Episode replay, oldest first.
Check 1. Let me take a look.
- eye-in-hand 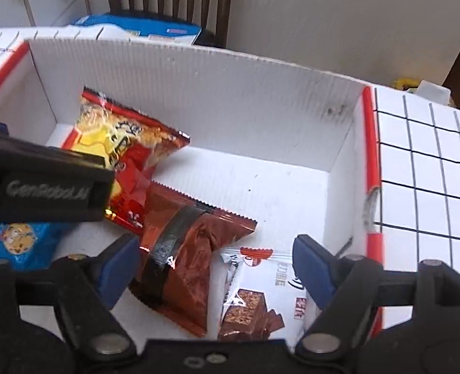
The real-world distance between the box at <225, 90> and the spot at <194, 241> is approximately 11.6 centimeters.
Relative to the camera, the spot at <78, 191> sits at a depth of 11.3 centimeters.
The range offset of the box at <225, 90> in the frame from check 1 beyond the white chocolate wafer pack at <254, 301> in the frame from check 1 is 3.6 centimeters.
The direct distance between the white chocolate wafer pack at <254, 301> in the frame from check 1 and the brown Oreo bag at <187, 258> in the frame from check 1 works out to 5.5 centimeters.
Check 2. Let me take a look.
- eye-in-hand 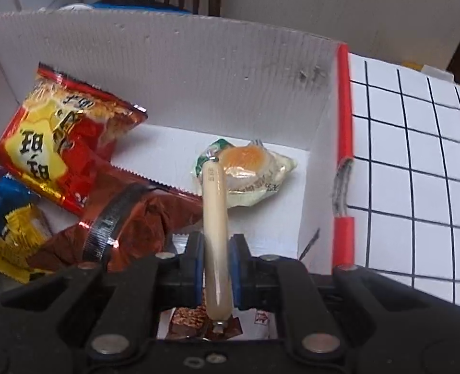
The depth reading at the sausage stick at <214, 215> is 13.5 centimeters.
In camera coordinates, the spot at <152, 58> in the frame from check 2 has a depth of 22.9 centimeters.
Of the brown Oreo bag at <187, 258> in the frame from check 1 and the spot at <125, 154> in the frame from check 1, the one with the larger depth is the spot at <125, 154> in the frame from check 1.
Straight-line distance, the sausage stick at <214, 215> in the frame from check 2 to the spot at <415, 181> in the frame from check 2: 21.1 centimeters.
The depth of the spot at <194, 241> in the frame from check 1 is 21.9 centimeters.
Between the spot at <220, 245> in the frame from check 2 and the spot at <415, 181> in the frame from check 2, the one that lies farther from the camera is the spot at <415, 181> in the frame from check 2.
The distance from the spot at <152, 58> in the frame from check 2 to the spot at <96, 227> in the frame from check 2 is 12.3 centimeters.
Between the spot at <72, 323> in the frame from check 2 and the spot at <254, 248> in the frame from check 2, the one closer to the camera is the spot at <72, 323> in the frame from check 2.
